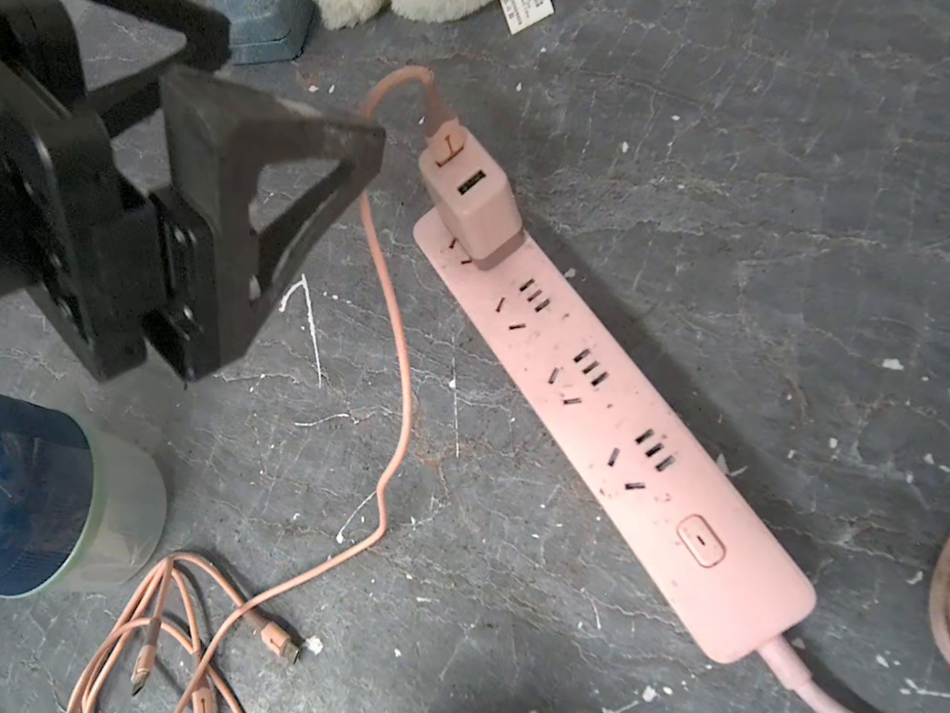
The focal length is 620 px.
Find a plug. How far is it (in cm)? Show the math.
Pixel: (466, 181)
Edges: (427, 139), (515, 249)
Size in the image = sqrt((515 - 427)^2 + (249 - 139)^2) = 141 px
Physical size ≈ 5.9 cm
Depth = focal length * physical size / size in the image = 620 * 5.9 / 141 = 25.9 cm
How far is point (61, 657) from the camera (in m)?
0.355
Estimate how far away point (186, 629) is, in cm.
33.4
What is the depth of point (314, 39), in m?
0.406
